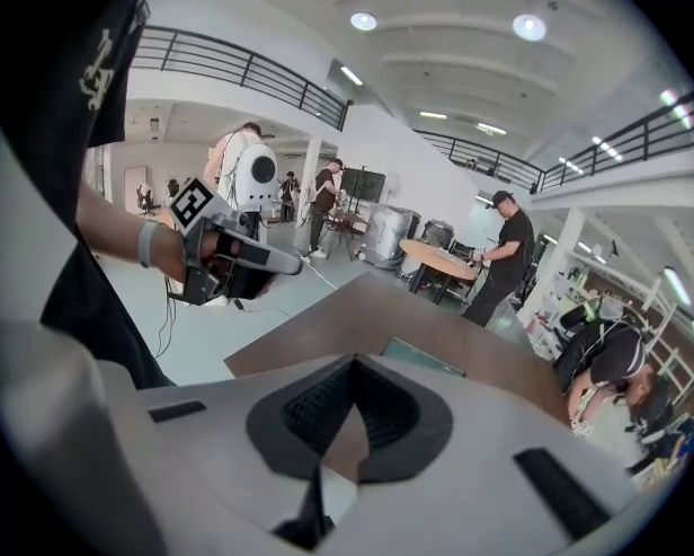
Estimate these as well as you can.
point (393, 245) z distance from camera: 2.8 meters
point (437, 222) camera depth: 2.9 meters
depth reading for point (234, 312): 1.4 meters
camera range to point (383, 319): 0.6 meters
